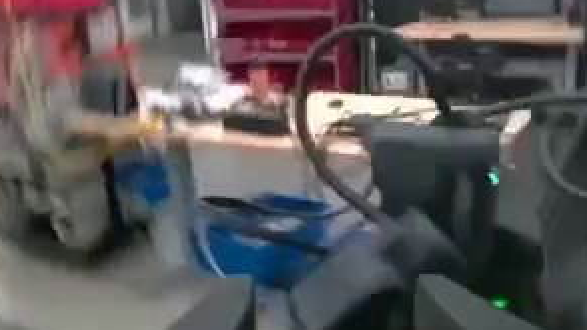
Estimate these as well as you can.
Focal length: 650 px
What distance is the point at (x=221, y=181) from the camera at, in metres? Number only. 3.470
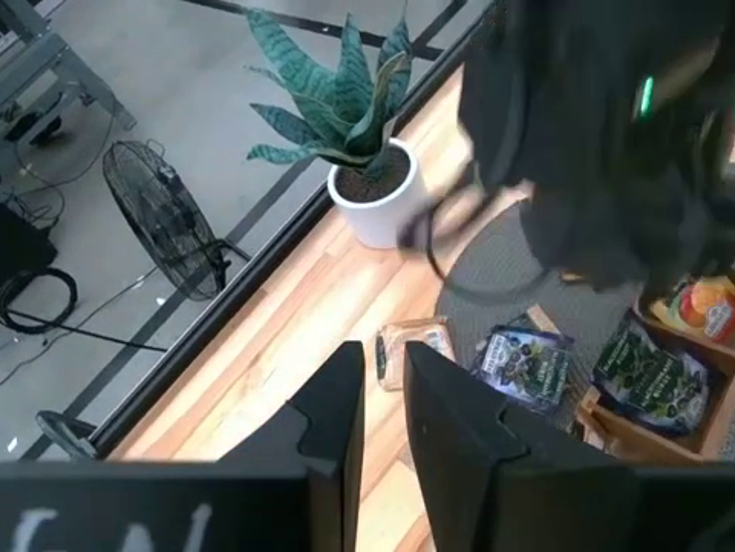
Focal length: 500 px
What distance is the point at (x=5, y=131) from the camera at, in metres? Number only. 2.408
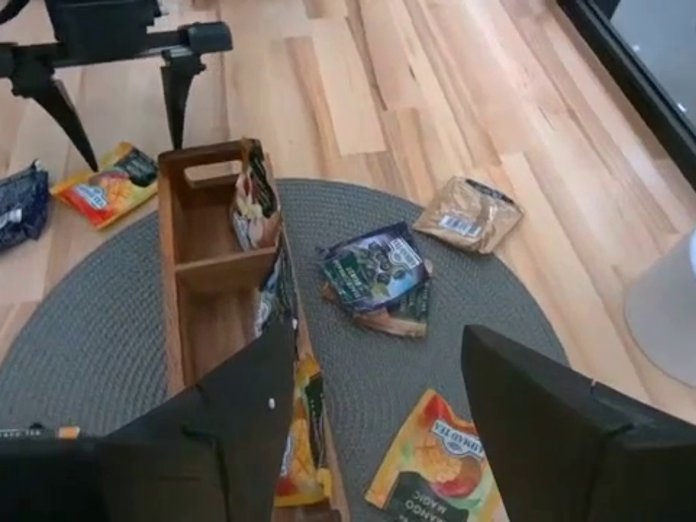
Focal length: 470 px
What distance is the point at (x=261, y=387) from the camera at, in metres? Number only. 0.072
